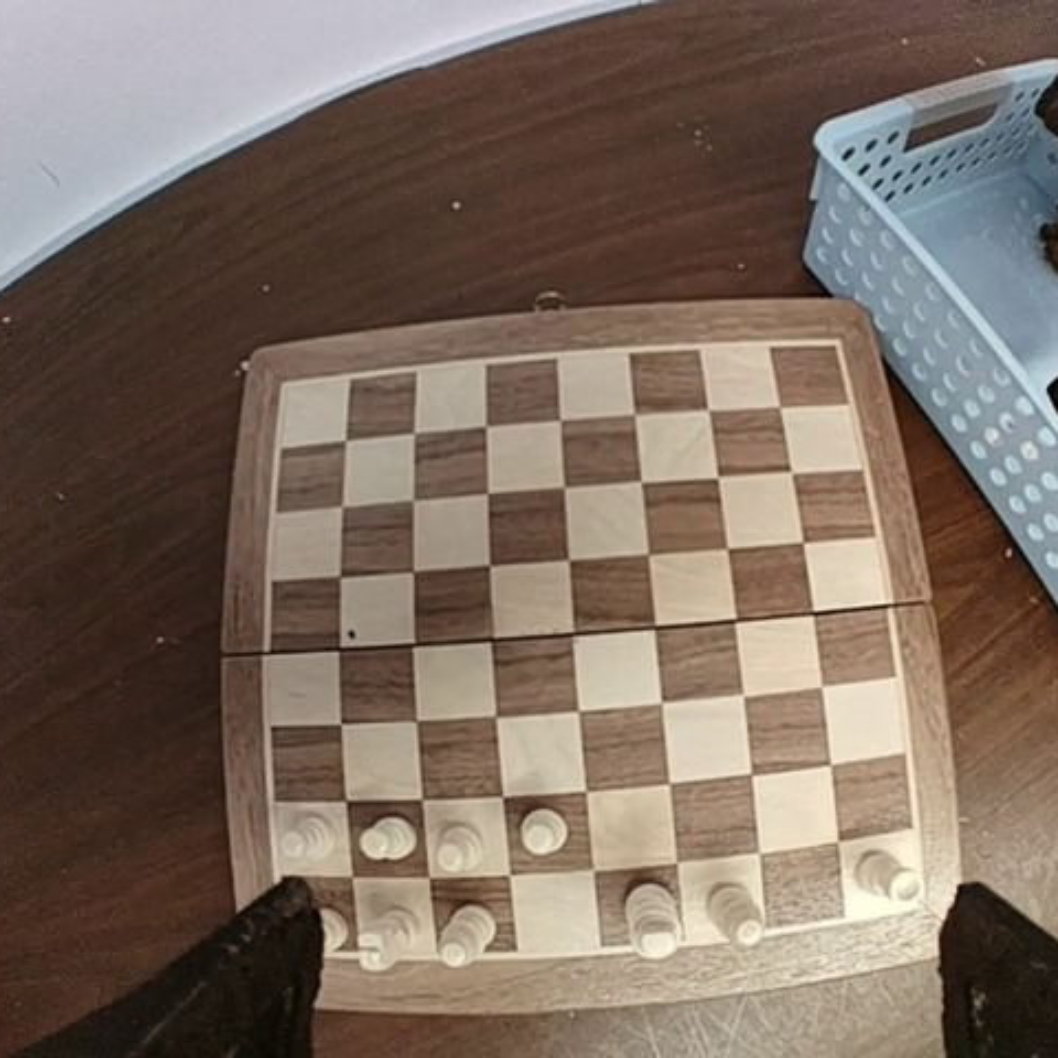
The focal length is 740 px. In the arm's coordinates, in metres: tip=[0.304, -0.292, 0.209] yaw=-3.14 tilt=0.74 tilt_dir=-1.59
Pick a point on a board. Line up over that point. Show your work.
Board: pixel (578, 563)
Where the gripper would land: (626, 843)
Offset right in the picture ≈ -0.020 m
Offset up in the picture ≈ 0.106 m
Picture right, in the arm's axes = (cos(yaw), sin(yaw)) = (cos(-3.14), sin(-3.14)) = (-1.000, -0.002)
Picture up, in the arm's axes = (-sin(yaw), cos(yaw)) = (0.002, -1.000)
Move = offset right · picture right + offset up · picture up = -0.020 · (-1.000, -0.002) + 0.106 · (0.002, -1.000) = (0.020, -0.106) m
Target = tip + move = (0.304, -0.292) + (0.020, -0.106) = (0.324, -0.398) m
Distance to move = √(0.020² + (-0.106)²) = 0.108 m
Lined up before the move (within 0.02 m)? 0.108 ≥ 0.02, so no
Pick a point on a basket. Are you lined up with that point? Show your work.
Basket: pixel (931, 210)
Where the gripper would land: (626, 843)
Offset right in the picture ≈ 0.169 m
Offset up in the picture ≈ 0.319 m
Picture right, in the arm's axes = (cos(yaw), sin(yaw)) = (cos(-3.14), sin(-3.14)) = (-1.000, -0.002)
Picture up, in the arm's axes = (-sin(yaw), cos(yaw)) = (0.002, -1.000)
Move = offset right · picture right + offset up · picture up = 0.169 · (-1.000, -0.002) + 0.319 · (0.002, -1.000) = (-0.168, -0.319) m
Target = tip + move = (0.304, -0.292) + (-0.168, -0.319) = (0.136, -0.611) m
Distance to move = √((-0.168)² + (-0.319)²) = 0.361 m
Lined up (within 0.02 m)? 0.361 ≥ 0.02, so no
